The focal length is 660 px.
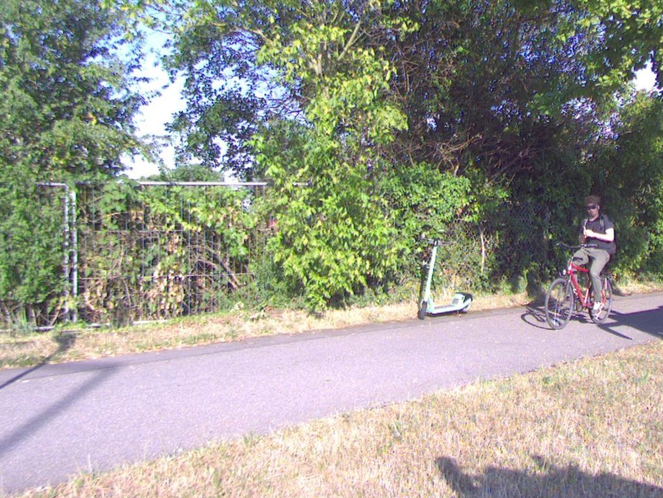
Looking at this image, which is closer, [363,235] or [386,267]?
[363,235]

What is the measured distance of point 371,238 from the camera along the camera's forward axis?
8771 mm

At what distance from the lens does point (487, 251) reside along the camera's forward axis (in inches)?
466

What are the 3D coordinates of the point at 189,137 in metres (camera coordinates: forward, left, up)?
(11.13, 2.31, 1.77)

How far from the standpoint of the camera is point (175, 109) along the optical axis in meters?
12.2

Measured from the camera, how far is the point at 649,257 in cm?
1559

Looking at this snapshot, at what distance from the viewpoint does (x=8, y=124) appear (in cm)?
816

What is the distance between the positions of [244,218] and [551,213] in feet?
22.6

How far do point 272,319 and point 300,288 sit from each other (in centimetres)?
79

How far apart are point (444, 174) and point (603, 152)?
495cm

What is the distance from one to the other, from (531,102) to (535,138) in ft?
14.1

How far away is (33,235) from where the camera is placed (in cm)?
846

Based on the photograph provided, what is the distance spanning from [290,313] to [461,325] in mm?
2320

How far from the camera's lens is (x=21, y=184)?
8.53m

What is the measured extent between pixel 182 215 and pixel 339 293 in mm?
2531

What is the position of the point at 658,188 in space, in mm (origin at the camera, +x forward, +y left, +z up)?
(15448, -8109, 1428)

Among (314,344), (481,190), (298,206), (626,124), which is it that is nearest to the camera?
(314,344)

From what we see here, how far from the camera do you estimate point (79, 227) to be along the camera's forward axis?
9.95 meters

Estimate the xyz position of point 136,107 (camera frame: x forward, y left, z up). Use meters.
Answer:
(9.97, 2.82, 1.99)

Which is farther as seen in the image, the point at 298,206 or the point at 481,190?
the point at 481,190

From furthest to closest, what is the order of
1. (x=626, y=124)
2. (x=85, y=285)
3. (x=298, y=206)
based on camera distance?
(x=626, y=124) → (x=85, y=285) → (x=298, y=206)

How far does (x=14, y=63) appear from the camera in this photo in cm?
815
